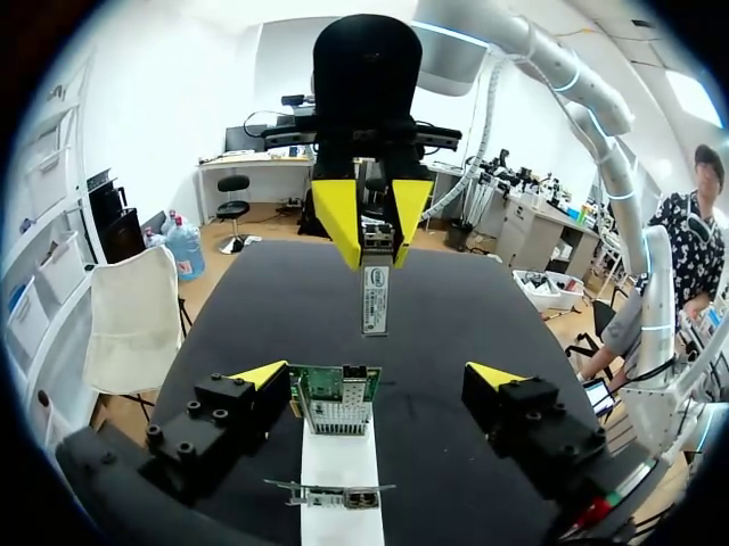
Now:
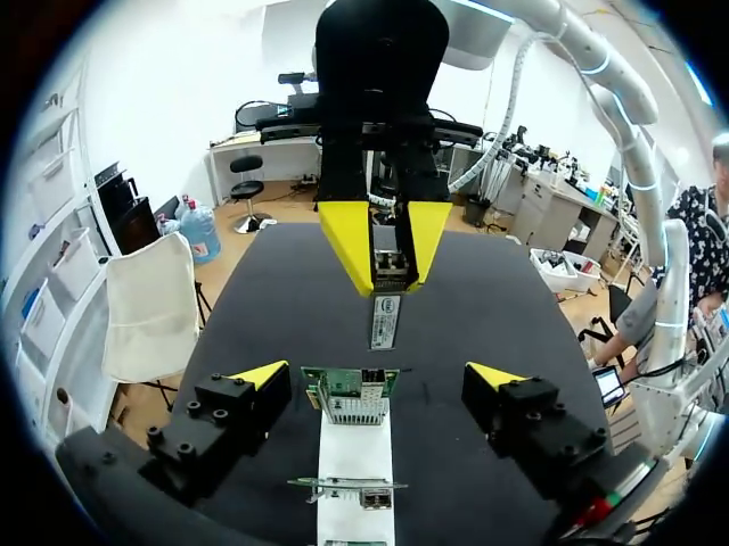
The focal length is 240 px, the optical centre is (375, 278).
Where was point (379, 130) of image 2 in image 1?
[368, 136]
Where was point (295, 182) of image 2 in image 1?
[280, 205]
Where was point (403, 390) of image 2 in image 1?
[389, 401]
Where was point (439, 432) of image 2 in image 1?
[427, 442]
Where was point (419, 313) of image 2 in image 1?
[403, 326]
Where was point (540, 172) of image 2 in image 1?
[522, 194]
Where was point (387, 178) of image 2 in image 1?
[371, 202]
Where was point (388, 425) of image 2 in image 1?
[372, 432]
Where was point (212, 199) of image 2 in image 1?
[198, 218]
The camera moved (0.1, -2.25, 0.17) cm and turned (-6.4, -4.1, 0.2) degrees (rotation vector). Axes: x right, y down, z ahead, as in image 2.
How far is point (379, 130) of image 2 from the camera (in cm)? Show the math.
In image 1: (368, 136)
Lens distortion: too large to triangulate
Estimated depth ≈ 13.4 cm
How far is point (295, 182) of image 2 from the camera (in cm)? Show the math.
In image 1: (280, 205)
Lens distortion: too large to triangulate
Estimated depth ≈ 278.8 cm
